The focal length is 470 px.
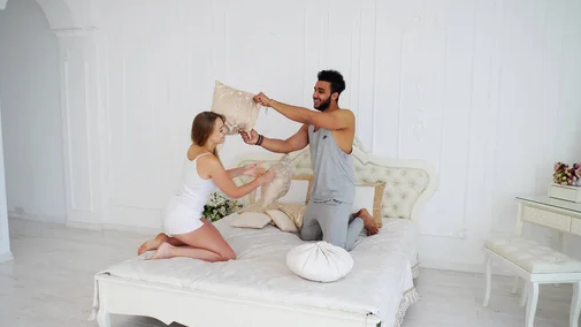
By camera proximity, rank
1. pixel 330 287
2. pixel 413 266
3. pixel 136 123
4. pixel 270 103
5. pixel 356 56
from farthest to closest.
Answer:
pixel 136 123
pixel 356 56
pixel 413 266
pixel 270 103
pixel 330 287

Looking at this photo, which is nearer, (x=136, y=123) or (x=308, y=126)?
(x=308, y=126)

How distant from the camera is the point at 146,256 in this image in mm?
3228

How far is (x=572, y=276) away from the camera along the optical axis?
3.06 m

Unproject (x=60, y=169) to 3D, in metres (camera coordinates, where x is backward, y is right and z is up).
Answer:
(-6.49, -3.17, -0.09)

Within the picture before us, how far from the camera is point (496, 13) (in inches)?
171

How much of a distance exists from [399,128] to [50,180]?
15.9ft

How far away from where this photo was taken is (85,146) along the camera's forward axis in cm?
612

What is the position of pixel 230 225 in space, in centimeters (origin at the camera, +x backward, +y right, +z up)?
(-420, -54, -55)

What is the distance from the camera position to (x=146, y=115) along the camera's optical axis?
5.85m

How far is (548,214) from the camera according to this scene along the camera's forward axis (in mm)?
3747

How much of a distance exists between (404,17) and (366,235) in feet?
7.19

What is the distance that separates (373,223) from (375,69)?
1.68 m

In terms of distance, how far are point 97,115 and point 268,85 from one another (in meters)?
2.39

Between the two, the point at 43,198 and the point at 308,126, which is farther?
the point at 43,198

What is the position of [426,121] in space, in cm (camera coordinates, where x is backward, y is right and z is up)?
(-463, 134, 41)

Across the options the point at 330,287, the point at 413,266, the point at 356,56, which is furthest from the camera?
the point at 356,56

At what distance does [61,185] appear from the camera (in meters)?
6.48

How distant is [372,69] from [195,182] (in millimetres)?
2366

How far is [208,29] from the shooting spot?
5.45 meters

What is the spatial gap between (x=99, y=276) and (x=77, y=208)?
3.56 meters

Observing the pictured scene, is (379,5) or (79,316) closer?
(79,316)

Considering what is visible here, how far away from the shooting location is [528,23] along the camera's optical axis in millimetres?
4272
